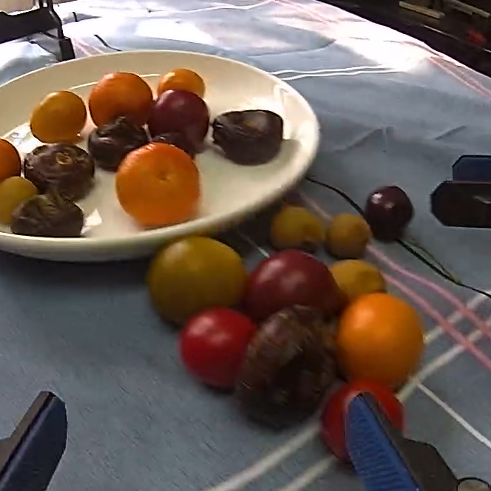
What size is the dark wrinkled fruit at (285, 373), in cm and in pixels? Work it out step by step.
Actual size ≈ 4.4 cm
Edges: (255, 420), (322, 316)
Size in the image = √((322 − 255)² + (420 − 316)²) = 124 px
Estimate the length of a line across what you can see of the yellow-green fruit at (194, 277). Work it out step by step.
Actual size ≈ 4.0 cm
Edges: (150, 295), (241, 259)
Size in the image = √((241 − 150)² + (295 − 259)²) = 98 px
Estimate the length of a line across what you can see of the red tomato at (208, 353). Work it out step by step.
Actual size ≈ 2.9 cm
Edges: (197, 380), (229, 308)
Size in the image = √((229 − 197)² + (380 − 308)²) = 79 px
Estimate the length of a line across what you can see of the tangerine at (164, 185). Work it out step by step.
Actual size ≈ 4.4 cm
Edges: (114, 185), (201, 185)
Size in the image = 201 − 114 = 87 px
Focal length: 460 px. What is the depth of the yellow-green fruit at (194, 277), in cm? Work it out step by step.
Distance from the camera = focal length × actual size / size in the image = 460 × 4.0 / 98 = 18.8 cm
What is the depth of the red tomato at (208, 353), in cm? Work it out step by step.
Distance from the camera = focal length × actual size / size in the image = 460 × 2.9 / 79 = 16.9 cm
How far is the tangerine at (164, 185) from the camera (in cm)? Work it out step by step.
Distance from the camera = focal length × actual size / size in the image = 460 × 4.4 / 87 = 23.3 cm
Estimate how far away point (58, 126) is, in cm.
28.2
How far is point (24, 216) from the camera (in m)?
0.205
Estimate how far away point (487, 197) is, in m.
0.150
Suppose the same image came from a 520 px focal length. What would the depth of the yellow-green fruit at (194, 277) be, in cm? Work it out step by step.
Distance from the camera = focal length × actual size / size in the image = 520 × 4.0 / 98 = 21.2 cm
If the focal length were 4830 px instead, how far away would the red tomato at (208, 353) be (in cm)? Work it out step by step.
Distance from the camera = focal length × actual size / size in the image = 4830 × 2.9 / 79 = 177.3 cm
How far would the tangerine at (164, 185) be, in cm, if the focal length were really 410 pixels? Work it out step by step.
Distance from the camera = focal length × actual size / size in the image = 410 × 4.4 / 87 = 20.7 cm
